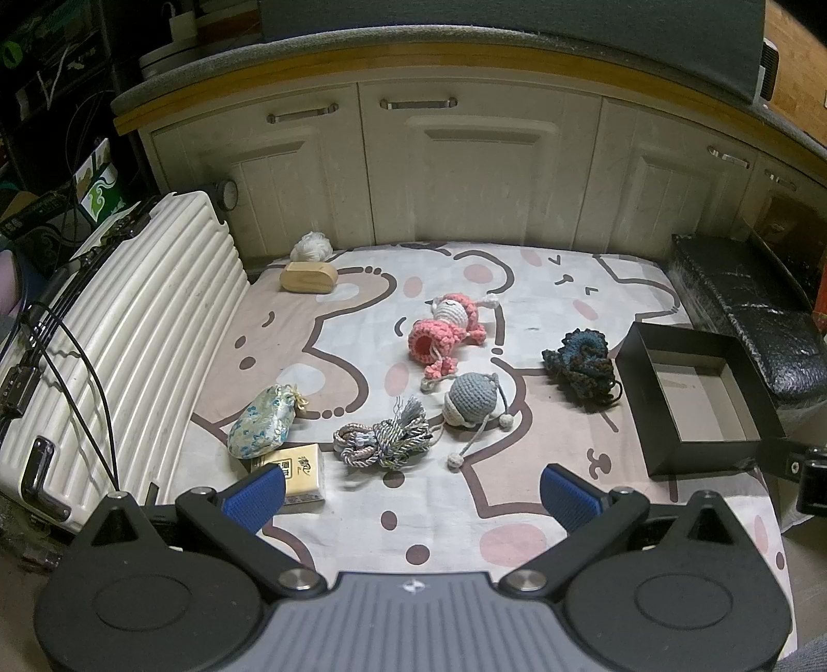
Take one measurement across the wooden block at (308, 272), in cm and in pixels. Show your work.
Physical span: about 4.9 cm
Endpoints: (308, 293), (309, 261)
Span in the image = sqrt((309 - 308)^2 + (293 - 261)^2) = 32 px
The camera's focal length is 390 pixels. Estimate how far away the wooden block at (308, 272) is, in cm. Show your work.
Distance = focal length * physical span / span in the image = 390 * 4.9 / 32 = 59.7 cm
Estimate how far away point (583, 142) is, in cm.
46.6
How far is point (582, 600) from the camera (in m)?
0.051
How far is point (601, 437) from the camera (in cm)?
38.2
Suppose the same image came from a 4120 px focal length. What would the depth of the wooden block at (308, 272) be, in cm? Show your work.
Distance = focal length * physical span / span in the image = 4120 * 4.9 / 32 = 630.9 cm
